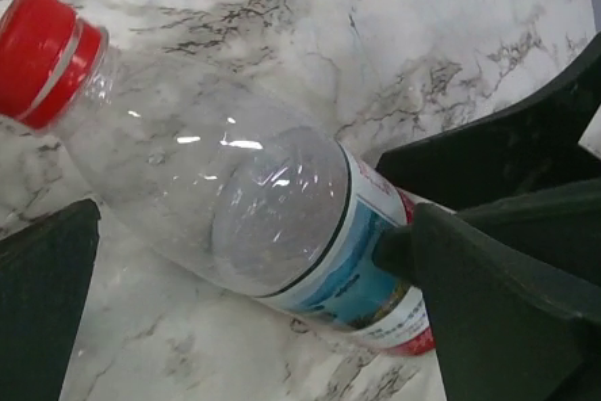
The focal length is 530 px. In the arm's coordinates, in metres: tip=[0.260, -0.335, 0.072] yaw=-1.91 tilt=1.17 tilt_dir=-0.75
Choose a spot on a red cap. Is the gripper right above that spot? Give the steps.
Red cap: pixel (22, 79)
Spot straight below the gripper: (253, 214)
Gap right in the image ≈ -0.060 m
Gap up in the image ≈ 0.030 m
Image right, in the arm's axes = (cos(yaw), sin(yaw)) = (cos(-1.91), sin(-1.91)) = (-0.333, -0.943)
Image up, in the arm's axes = (-sin(yaw), cos(yaw)) = (0.943, -0.333)
Move = gap right × image right + gap up × image up = -0.060 × (-0.333, -0.943) + 0.030 × (0.943, -0.333) = (0.048, 0.047) m
Goal = tip + move = (0.260, -0.335) + (0.048, 0.047) = (0.308, -0.288) m
Distance to move = √(0.048² + 0.047²) = 0.067 m
Lined up (within 0.02 m)? 0.067 ≥ 0.02, so no
